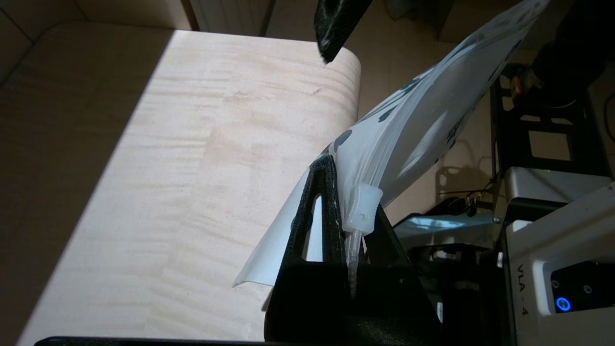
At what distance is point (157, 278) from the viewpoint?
0.740ft

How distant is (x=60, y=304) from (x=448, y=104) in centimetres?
27.4

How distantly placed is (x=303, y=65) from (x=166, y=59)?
144mm

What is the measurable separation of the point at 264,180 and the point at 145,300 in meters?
0.122

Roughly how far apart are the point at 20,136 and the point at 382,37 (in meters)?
1.400

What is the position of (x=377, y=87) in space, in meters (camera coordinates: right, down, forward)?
(0.287, -0.376, 1.284)

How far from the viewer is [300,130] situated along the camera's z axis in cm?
28.4

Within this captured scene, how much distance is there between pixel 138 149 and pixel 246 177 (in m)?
0.103

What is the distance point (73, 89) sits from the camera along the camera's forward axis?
0.309m

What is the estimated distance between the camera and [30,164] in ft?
0.884

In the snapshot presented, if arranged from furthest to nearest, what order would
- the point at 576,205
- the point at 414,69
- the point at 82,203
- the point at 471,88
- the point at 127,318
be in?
the point at 414,69, the point at 576,205, the point at 82,203, the point at 127,318, the point at 471,88

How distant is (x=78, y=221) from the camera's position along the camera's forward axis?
0.806 feet

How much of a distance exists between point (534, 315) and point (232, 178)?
1.220 ft

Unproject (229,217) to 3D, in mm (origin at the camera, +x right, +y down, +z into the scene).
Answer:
(-62, 31, 246)

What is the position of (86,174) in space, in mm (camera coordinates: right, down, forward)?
(-189, -4, 265)

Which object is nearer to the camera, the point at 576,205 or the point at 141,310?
the point at 141,310

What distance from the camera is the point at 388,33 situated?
55.53 inches

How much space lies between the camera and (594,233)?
0.938 ft

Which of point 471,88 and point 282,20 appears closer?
point 471,88

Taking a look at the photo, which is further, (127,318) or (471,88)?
(127,318)

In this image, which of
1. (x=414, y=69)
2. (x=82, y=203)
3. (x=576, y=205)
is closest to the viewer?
(x=82, y=203)

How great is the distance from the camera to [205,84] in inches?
12.17

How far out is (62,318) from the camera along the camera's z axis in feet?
0.701
